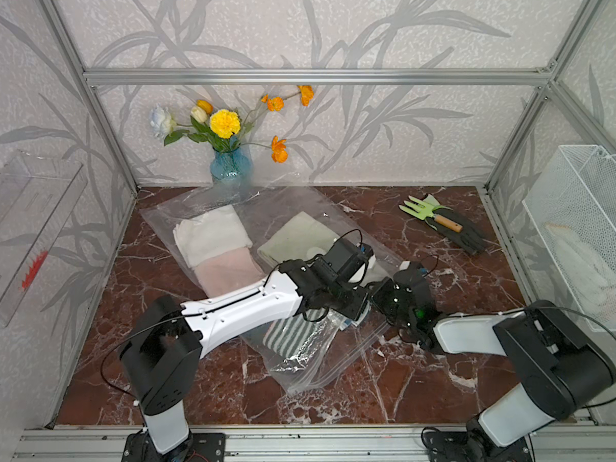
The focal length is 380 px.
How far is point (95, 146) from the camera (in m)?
1.06
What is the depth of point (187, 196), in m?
1.11
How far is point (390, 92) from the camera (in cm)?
102.8
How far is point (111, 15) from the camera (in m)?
0.86
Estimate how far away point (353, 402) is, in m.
0.82
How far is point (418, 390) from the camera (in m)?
0.84
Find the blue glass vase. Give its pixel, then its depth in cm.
(228, 170), 112.8 cm
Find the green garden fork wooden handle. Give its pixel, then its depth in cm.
(441, 220), 112.2 cm
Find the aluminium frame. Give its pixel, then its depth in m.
(603, 454), 0.760 m
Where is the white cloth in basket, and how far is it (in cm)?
(601, 292), 73.9 cm
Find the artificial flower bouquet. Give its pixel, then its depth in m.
(223, 129), 0.923 m
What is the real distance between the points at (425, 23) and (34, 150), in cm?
93.5
